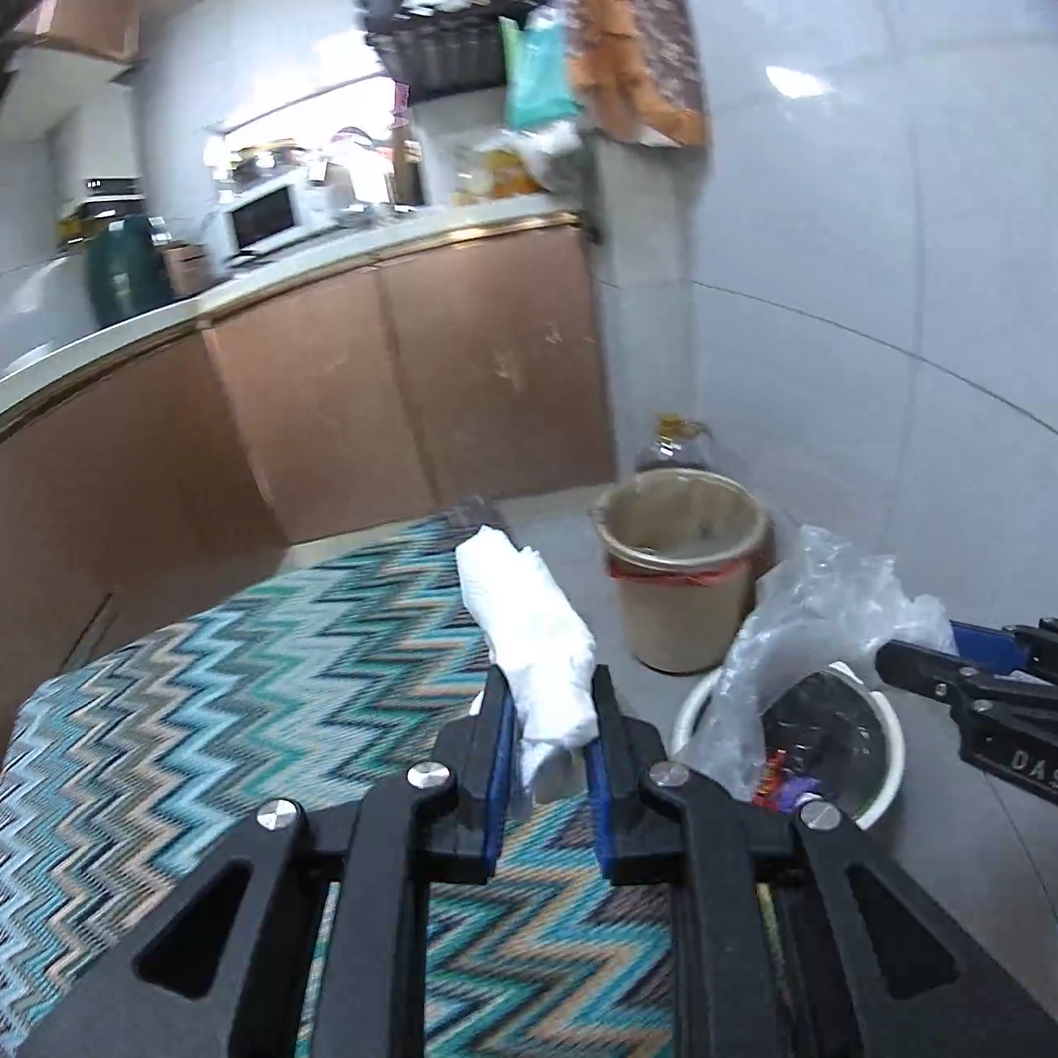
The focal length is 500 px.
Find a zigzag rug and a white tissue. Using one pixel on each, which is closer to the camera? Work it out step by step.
Zigzag rug: pixel (323, 677), depth ≈ 31.7 cm
White tissue: pixel (540, 644), depth ≈ 11.0 cm
Depths: 11.0 < 31.7
Closer to the camera: white tissue
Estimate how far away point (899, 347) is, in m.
0.36
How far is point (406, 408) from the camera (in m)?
1.08
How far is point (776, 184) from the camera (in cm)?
45.1
